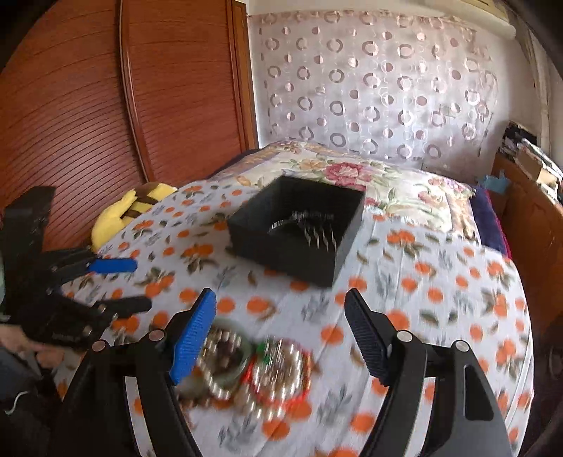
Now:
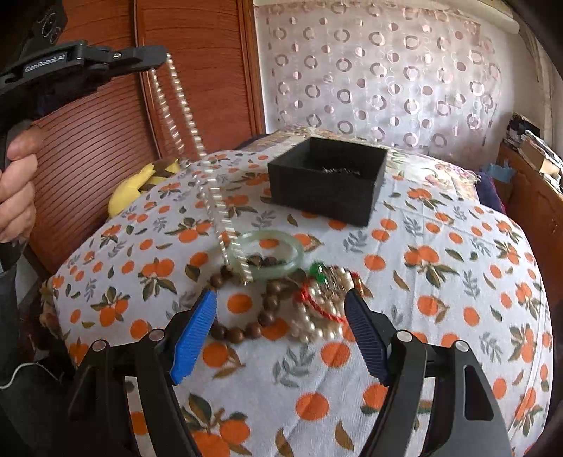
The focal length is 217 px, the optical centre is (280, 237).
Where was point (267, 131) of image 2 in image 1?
[259, 144]
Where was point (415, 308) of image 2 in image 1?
[368, 387]
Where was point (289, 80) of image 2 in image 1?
[281, 92]
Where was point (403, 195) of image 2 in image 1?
[382, 241]
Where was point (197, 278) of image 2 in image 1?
hidden
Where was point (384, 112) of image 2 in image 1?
[378, 124]
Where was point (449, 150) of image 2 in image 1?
[443, 161]
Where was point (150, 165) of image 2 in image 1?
[132, 192]
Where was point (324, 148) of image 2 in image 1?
[295, 190]
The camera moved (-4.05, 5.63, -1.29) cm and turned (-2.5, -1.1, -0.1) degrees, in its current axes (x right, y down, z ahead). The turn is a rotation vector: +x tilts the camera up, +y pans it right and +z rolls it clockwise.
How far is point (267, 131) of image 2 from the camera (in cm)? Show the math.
Match in image 1: (259, 144)
Lens distortion: too large to triangulate
Estimated depth: about 227.9 cm
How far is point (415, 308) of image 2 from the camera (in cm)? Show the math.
Match in image 1: (368, 387)
Lens distortion: too large to triangulate
Estimated depth: about 15.0 cm
